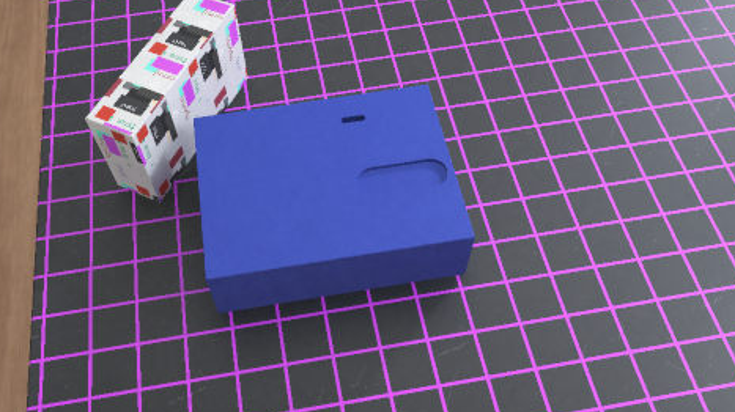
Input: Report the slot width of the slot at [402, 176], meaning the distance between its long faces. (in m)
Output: 0.028
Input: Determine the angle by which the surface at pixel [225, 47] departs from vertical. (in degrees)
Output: 0
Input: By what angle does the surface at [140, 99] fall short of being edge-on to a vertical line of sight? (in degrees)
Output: 90
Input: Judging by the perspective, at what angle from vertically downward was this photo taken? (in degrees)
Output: 32
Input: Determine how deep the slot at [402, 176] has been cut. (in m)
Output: 0.004
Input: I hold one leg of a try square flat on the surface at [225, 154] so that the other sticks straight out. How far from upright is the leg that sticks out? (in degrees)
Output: 0
